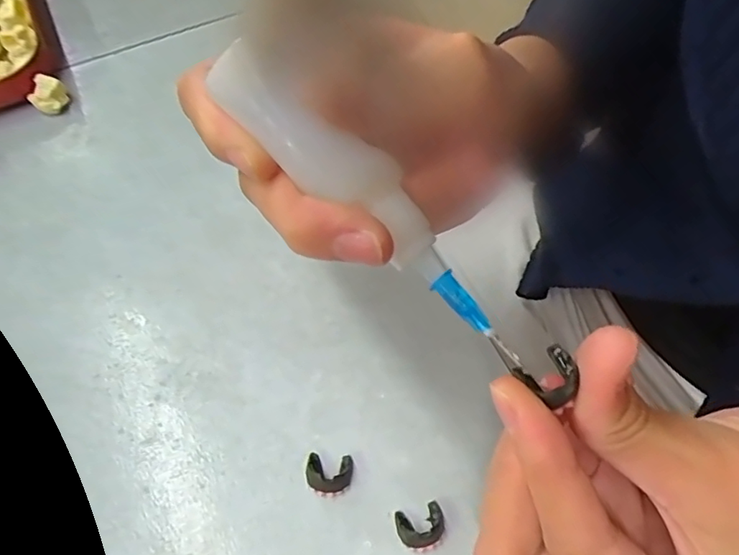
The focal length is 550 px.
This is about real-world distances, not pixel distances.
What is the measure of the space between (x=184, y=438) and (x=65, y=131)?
0.526 ft

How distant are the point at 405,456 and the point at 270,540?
0.05m

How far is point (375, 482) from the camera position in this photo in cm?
19.6

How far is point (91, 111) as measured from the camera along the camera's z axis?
0.27 metres

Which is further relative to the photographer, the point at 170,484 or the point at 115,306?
the point at 115,306

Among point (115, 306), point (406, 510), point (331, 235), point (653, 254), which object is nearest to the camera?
point (331, 235)

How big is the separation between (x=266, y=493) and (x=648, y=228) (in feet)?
0.66

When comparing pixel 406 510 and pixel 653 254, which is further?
pixel 653 254

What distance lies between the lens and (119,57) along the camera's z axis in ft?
0.93

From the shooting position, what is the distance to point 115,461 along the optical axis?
0.20m

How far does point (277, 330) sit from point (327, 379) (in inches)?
1.14

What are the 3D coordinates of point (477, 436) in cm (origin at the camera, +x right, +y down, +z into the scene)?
(3.9, 5.7, 20.1)

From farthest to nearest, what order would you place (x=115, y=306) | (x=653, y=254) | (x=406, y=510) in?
1. (x=653, y=254)
2. (x=115, y=306)
3. (x=406, y=510)

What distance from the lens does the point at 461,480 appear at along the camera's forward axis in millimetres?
195

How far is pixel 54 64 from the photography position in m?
0.28

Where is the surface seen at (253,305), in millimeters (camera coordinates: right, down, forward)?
(-47, 11, 225)

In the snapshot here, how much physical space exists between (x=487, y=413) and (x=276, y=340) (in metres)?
0.09

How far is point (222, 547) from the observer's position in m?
0.19

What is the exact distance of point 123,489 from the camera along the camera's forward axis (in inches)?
7.59

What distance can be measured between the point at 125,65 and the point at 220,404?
18.6 cm

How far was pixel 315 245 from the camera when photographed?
0.434 ft

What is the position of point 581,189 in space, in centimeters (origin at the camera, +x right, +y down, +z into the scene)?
(10.5, -4.3, 27.3)

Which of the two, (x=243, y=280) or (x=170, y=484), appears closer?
(x=170, y=484)
